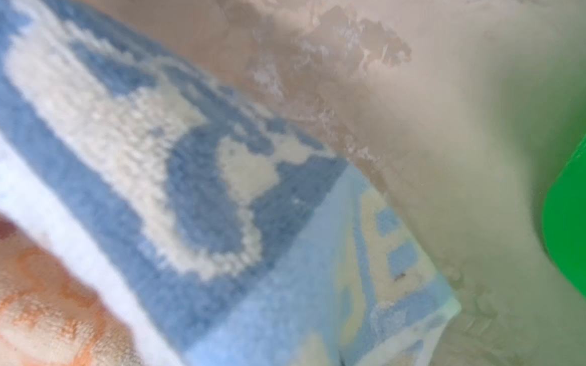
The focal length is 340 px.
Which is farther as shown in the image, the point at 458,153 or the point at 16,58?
the point at 458,153

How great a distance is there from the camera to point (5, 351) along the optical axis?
0.464 ft

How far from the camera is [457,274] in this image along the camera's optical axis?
168 millimetres

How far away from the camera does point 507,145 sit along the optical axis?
0.617ft

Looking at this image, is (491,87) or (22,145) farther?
(491,87)

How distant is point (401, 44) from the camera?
20.5cm

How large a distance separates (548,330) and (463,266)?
0.162ft

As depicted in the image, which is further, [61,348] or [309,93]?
[309,93]

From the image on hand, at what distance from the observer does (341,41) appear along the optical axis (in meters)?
0.205

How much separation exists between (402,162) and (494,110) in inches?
2.66

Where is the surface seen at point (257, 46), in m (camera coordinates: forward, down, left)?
(0.202, -0.076, 0.021)

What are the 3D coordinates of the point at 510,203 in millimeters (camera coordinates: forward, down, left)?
(179, 10, -120)

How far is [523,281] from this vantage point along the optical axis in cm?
16.8

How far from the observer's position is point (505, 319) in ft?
0.535

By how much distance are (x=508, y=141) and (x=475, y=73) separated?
44 millimetres

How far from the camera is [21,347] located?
141 millimetres

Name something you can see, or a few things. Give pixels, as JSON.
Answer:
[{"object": "lettered towel", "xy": [152, 138]}]
